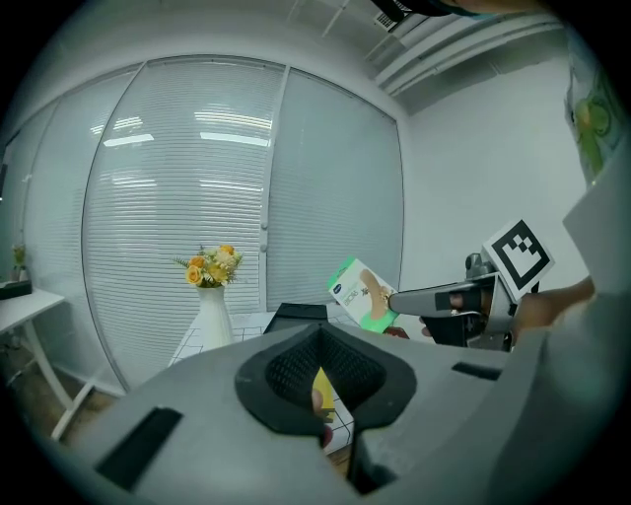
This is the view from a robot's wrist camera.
So how far away from us is the bandage box at (x=362, y=293) in this picture, in centimetres?

Somewhere near 20.5 cm.

Camera-to-spot at pixel (x=288, y=224) range, in centimetres?

Roughly 75.5 cm.

Find the distance between the bandage box at (x=362, y=293) and the spot at pixel (x=252, y=334). In centimetres, please.

They're about 50.2 cm apart.

Distance from camera: which is greater, the spot at pixel (x=327, y=346) or the spot at pixel (x=252, y=334)?

I think the spot at pixel (x=252, y=334).

In the actual world, the spot at pixel (x=323, y=264) is how far from the spot at pixel (x=288, y=224), in centimetres?

30.4 cm or so.

Judging from the image, how far is the spot at pixel (x=425, y=346) from the spot at pixel (x=390, y=251), in centimetres?

I'd say 115.9 cm.

Range to the spot at pixel (x=347, y=215), in centimetres?

Roughly 90.0 cm.

